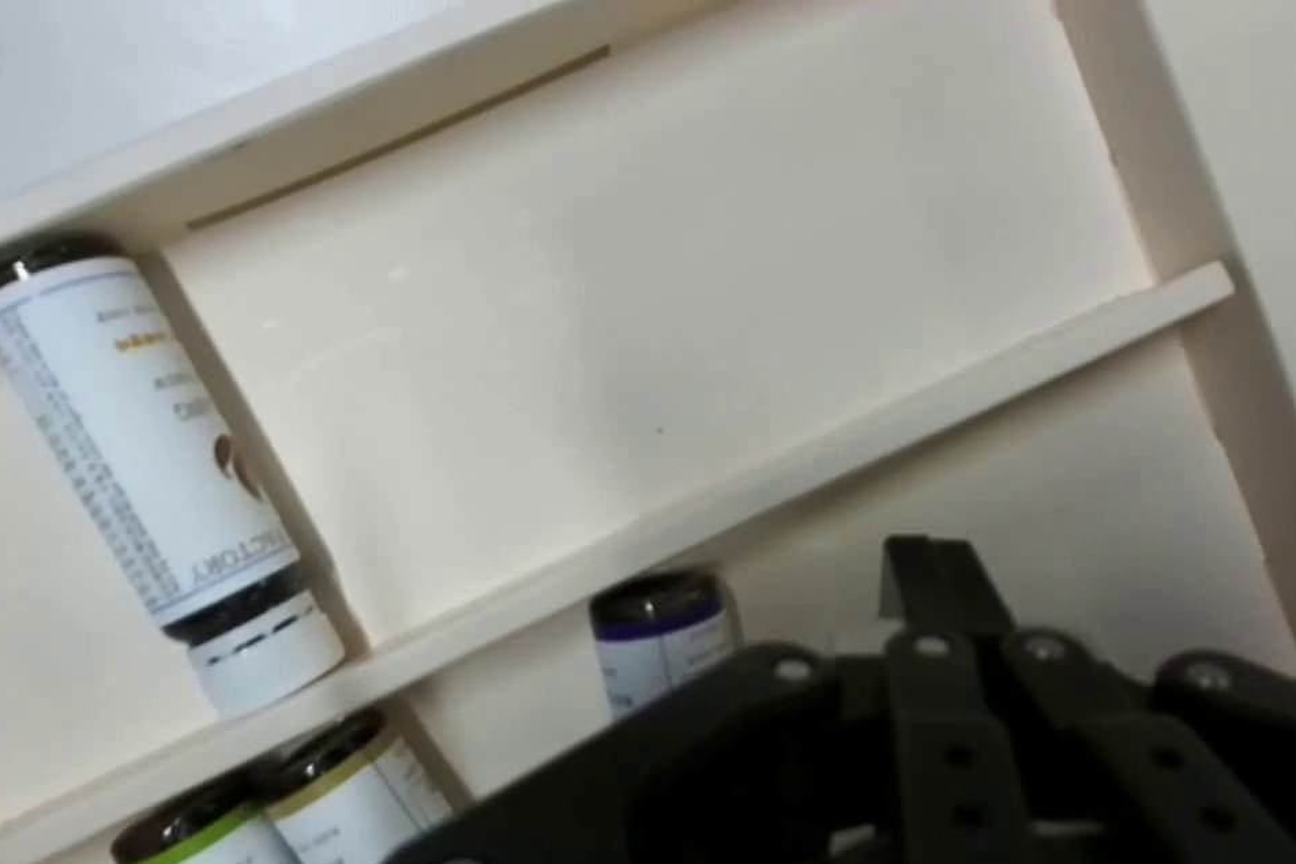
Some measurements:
Operator: How long is the small bottle at [72, 325], in cm?
Robot: 8.1
Operator: Say the depth of the small bottle at [72, 325]. (in cm)
Robot: 15.5
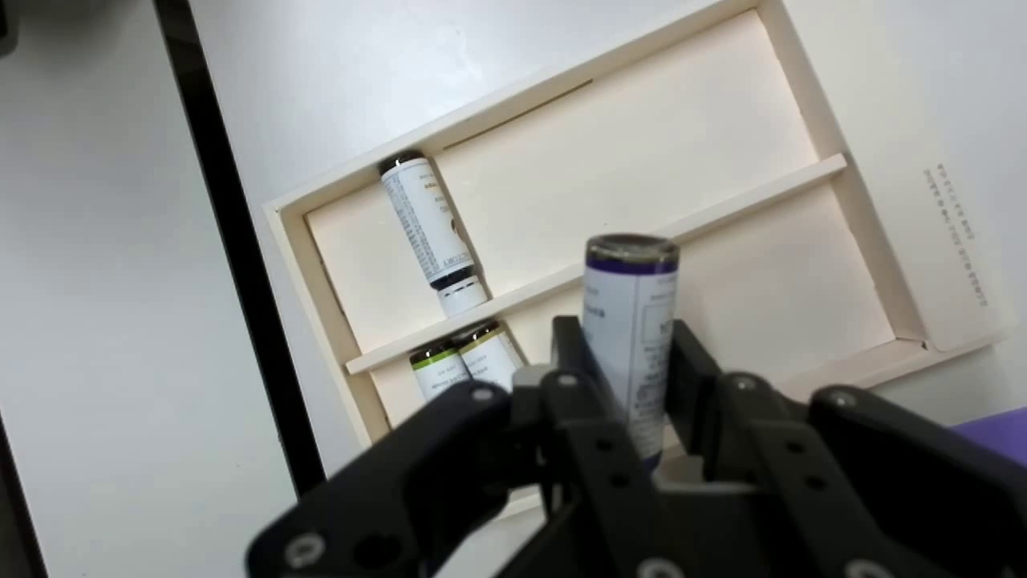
Operator: Say the depth of the light wooden tray. (in cm)
Robot: 28.3
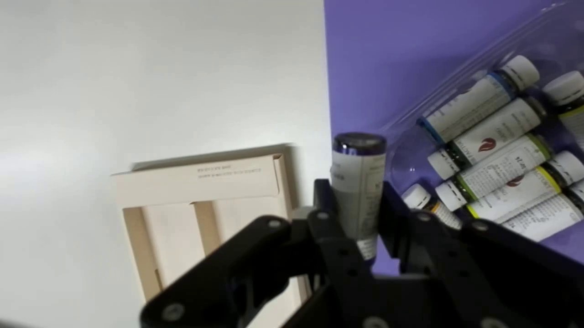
Operator: Say the depth of the slanting bottle at [540, 185]. (in cm)
Robot: 23.2
